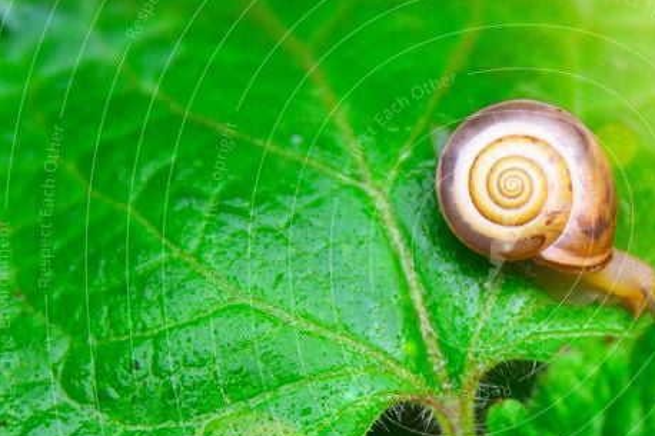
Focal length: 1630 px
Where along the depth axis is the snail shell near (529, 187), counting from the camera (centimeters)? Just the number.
11.8
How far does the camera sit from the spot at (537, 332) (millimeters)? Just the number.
120
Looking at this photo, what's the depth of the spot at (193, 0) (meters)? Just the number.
0.129
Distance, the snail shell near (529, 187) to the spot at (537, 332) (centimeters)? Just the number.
1.1
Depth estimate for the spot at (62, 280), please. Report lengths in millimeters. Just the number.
119
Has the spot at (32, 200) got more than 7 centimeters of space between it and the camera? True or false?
true
